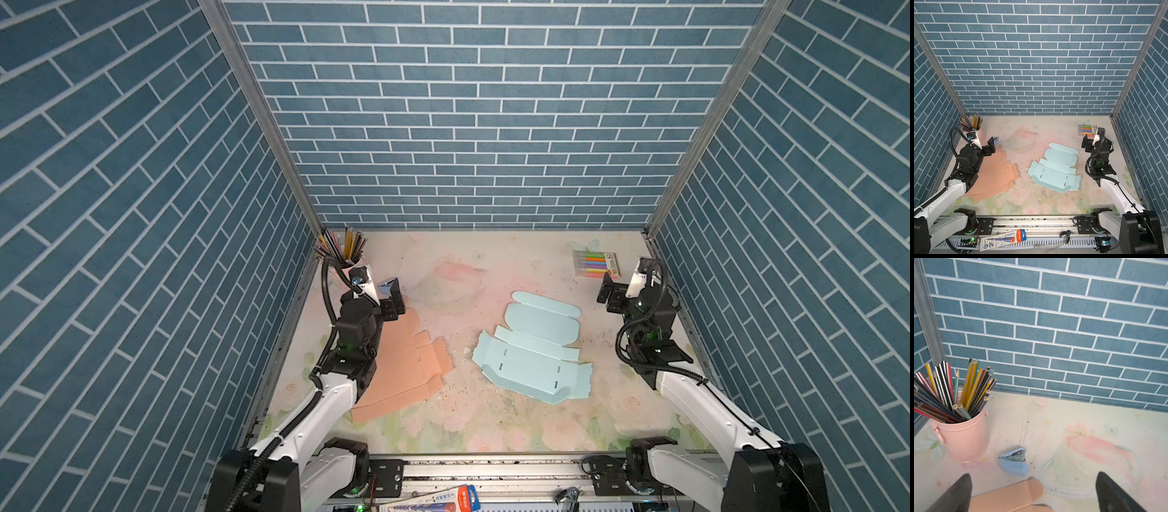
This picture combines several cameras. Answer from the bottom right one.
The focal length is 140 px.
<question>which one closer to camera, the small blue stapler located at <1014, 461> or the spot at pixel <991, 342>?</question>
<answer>small blue stapler located at <1014, 461></answer>
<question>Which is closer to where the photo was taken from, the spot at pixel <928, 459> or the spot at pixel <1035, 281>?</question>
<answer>spot at pixel <928, 459></answer>
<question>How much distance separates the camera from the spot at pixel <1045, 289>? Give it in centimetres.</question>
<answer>39.9</answer>
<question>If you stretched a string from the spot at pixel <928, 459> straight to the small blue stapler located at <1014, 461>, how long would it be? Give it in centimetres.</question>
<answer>19.0</answer>
